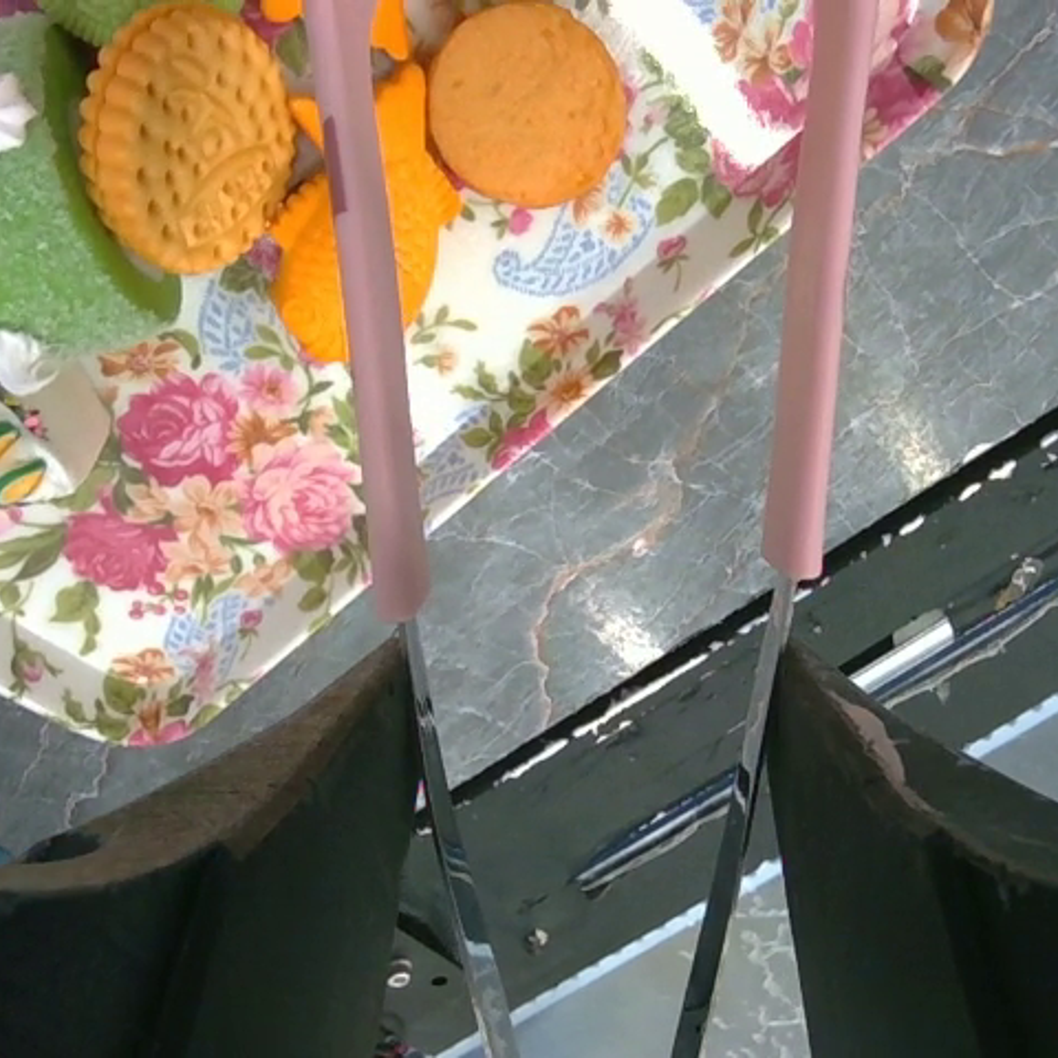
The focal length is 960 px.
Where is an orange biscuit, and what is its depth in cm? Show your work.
Location: (527, 98)
Opposite edges: (430, 104), (627, 104)
Apparent size = 627 - 430 = 197 px
Physical size ≈ 4.2 cm
Distance = focal length × physical size / apparent size = 960 × 4.2 / 197 = 20.5 cm
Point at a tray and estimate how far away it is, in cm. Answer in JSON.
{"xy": [117, 605], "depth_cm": 25.7}
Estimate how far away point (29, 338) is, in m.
0.170
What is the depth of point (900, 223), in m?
0.249
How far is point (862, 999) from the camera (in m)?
0.091
